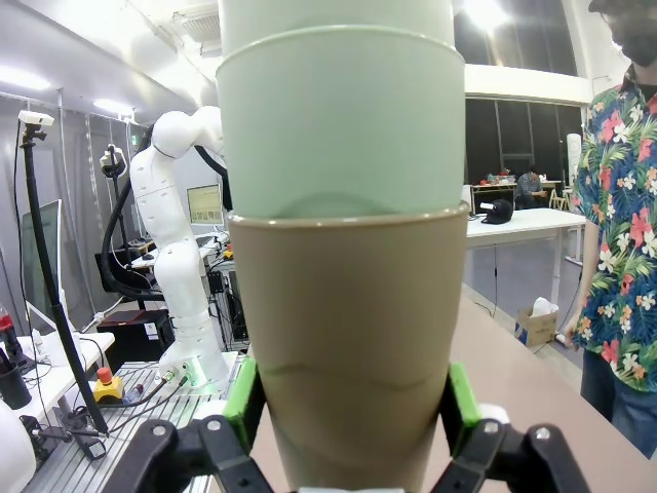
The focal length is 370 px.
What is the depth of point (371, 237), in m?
0.09
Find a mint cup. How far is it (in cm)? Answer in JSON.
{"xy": [343, 117], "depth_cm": 7.7}
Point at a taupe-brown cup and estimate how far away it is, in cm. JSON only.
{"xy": [350, 300], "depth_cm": 9.5}
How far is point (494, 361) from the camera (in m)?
0.67
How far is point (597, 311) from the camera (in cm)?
69.3
